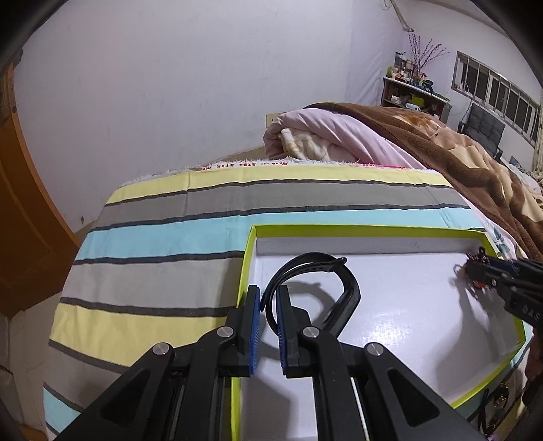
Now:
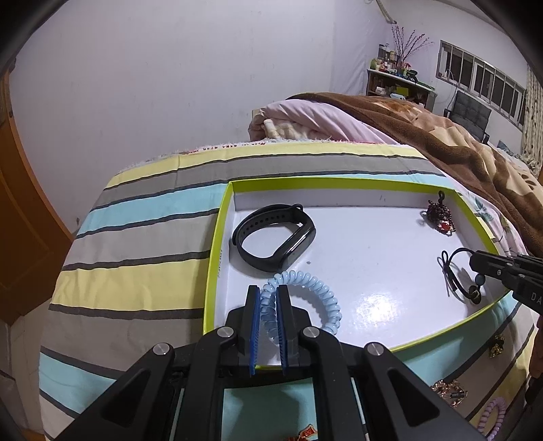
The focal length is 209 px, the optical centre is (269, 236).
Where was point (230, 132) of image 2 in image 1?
[242, 135]
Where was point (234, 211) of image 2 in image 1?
[255, 257]
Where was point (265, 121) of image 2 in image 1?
[283, 131]
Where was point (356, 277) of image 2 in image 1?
[386, 343]
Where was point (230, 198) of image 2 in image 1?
[253, 245]
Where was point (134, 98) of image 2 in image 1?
[145, 96]
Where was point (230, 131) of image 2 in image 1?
[242, 134]
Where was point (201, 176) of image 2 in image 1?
[215, 202]
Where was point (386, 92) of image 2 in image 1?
[401, 101]
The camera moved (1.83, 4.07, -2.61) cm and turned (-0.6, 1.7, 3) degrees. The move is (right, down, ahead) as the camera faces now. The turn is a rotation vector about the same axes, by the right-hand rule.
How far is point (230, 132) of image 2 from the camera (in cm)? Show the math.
In image 1: (242, 135)
Lens distortion: too large to triangulate
Depth ~ 117.4 cm
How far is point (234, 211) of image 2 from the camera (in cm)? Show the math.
In image 1: (255, 257)
Lens distortion: small
With the camera's turn undone = (255, 257) rotated by (0.6, -1.7, -3) degrees = (250, 256)
Disparity in y = 256 - 211 = 45 px
Pixels from centre = 256 - 236 = 20 px
Depth = (focal length * move down - pixels from centre * move ahead) / disparity = (209 * 4.07 - 20 * (-2.61)) / 45 = (850.63 - (-52.2)) / 45 = 902.83 / 45 = 20.1 cm
